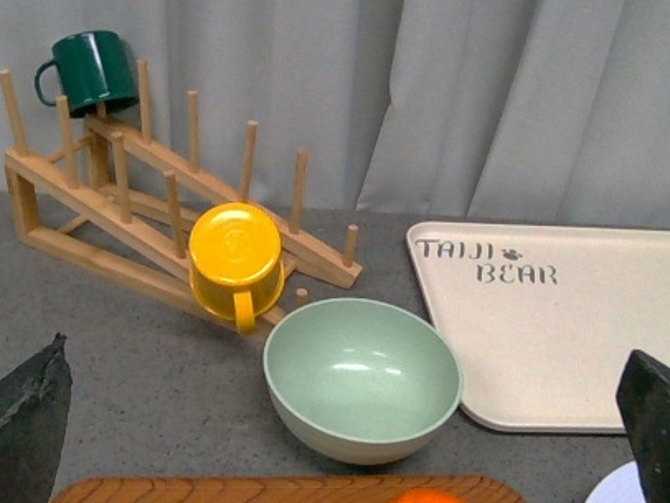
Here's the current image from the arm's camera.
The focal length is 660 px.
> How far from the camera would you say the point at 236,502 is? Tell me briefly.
15.9 in or so.
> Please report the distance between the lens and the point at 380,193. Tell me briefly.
Estimated at 28.6 in.
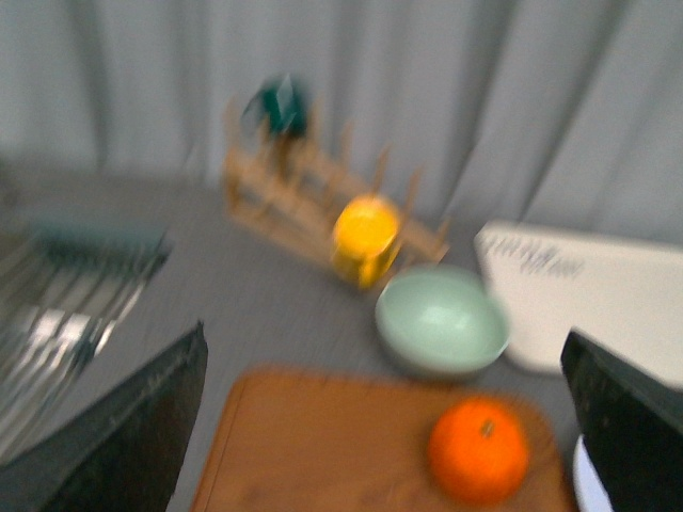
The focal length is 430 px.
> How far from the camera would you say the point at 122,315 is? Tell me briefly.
19.8 in or so.
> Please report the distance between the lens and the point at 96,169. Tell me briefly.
Estimated at 27.6 in.
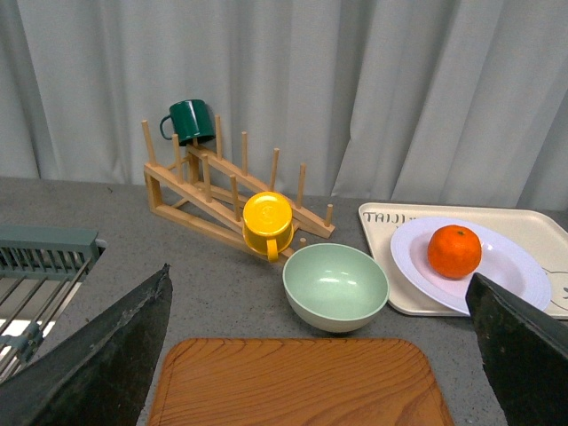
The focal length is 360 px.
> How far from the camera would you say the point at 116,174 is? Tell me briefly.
28.9 in or so.
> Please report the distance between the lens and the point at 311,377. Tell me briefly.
Estimated at 15.2 in.
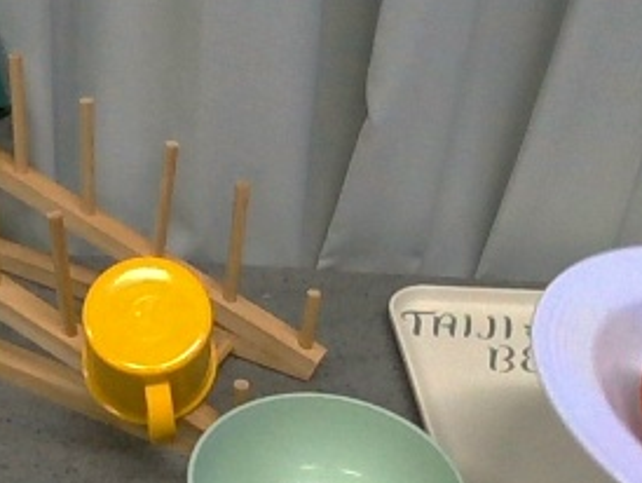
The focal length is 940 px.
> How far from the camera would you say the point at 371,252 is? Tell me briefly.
29.1 in or so.
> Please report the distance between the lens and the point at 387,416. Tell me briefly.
Estimated at 19.7 in.
